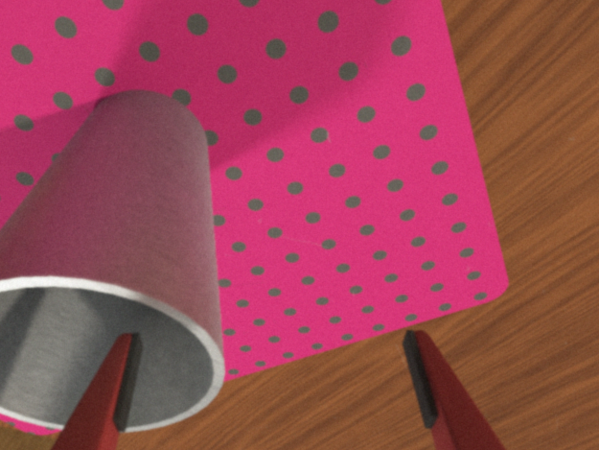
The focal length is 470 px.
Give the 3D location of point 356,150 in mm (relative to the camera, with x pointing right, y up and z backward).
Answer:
(26, 34, -218)

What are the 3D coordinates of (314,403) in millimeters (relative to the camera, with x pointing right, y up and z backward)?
(12, -144, -380)

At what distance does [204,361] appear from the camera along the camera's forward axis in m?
0.144

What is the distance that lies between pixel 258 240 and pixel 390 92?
102 mm

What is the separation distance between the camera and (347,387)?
0.365 m

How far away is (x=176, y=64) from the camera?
0.183 metres

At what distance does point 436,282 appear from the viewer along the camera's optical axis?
288 mm

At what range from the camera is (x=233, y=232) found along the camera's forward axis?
246 mm

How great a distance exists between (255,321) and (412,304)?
0.100 metres

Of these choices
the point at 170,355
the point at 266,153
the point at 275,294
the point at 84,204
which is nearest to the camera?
the point at 84,204

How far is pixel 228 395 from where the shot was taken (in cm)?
36.2

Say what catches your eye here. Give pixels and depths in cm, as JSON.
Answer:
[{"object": "cup", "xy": [105, 239], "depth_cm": 11.1}]

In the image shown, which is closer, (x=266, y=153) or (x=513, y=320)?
(x=266, y=153)

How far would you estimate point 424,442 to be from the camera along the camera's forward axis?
0.445m

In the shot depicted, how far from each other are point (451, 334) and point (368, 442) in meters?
0.172

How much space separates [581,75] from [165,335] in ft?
0.649

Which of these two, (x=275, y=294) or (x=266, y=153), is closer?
(x=266, y=153)

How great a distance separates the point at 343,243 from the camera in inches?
10.17
